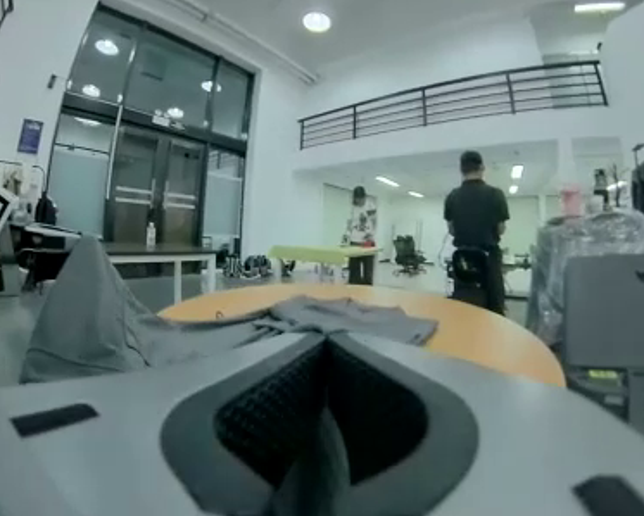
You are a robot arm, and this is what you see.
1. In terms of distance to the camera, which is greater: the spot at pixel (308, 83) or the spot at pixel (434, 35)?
The spot at pixel (308, 83).
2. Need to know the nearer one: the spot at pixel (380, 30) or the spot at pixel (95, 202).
The spot at pixel (95, 202).
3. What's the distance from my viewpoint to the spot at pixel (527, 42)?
2.76 meters.
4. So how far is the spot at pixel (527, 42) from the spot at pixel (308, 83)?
5.02 meters.
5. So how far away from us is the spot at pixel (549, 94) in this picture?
2.72 meters.
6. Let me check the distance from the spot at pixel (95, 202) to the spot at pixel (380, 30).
6.15 meters.
